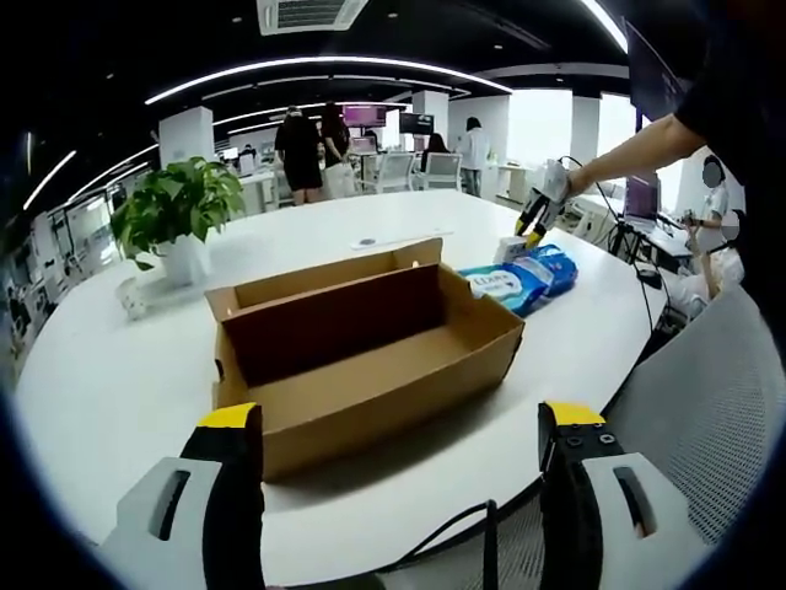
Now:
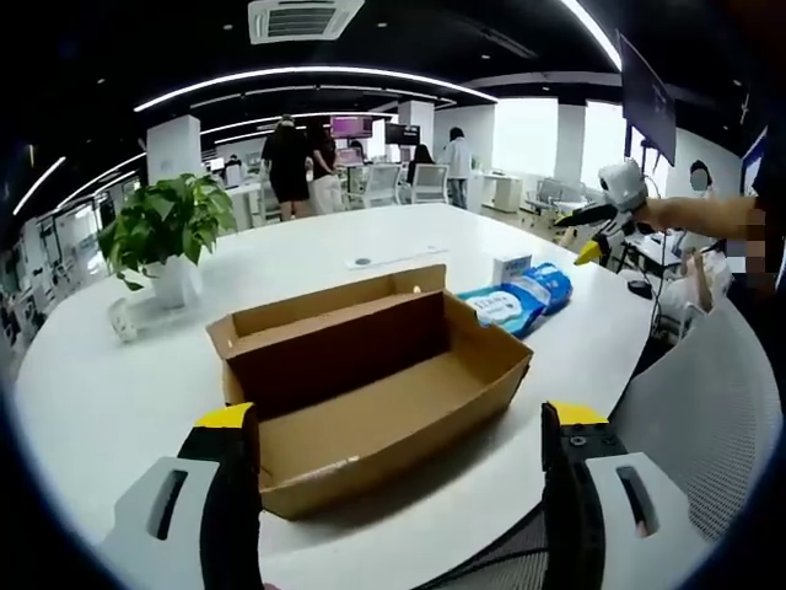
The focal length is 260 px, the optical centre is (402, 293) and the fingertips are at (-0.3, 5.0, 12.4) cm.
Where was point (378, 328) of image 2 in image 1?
[373, 298]
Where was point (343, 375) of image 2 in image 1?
[336, 342]
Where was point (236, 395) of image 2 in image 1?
[228, 355]
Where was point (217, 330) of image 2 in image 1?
[217, 297]
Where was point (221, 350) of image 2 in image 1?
[218, 315]
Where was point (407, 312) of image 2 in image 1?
[400, 282]
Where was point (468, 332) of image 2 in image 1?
[463, 305]
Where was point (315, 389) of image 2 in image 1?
[308, 355]
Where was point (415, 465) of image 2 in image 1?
[403, 430]
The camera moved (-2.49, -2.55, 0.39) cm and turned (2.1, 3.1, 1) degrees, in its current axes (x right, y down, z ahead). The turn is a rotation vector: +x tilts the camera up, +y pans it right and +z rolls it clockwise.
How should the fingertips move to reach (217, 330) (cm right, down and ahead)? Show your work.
Match in image 1: (217, 297)
Lens distortion: too large to triangulate
Estimated depth ≈ 24.5 cm
Right of the camera ≈ -21.5 cm
Down from the camera ≈ 4.2 cm
From the fingertips = (right, down, depth) - fingertips = (-21.5, 4.2, 24.5) - (-0.3, 5.0, 12.4) = (-21.2, -0.8, 12.1) cm
Between the fingers? no
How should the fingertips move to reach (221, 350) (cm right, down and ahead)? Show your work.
Match in image 1: (218, 315)
Lens distortion: too large to triangulate
Estimated depth ≈ 22.7 cm
Right of the camera ≈ -19.6 cm
Down from the camera ≈ 6.2 cm
From the fingertips = (right, down, depth) - fingertips = (-19.6, 6.2, 22.7) - (-0.3, 5.0, 12.4) = (-19.3, 1.2, 10.3) cm
Between the fingers? no
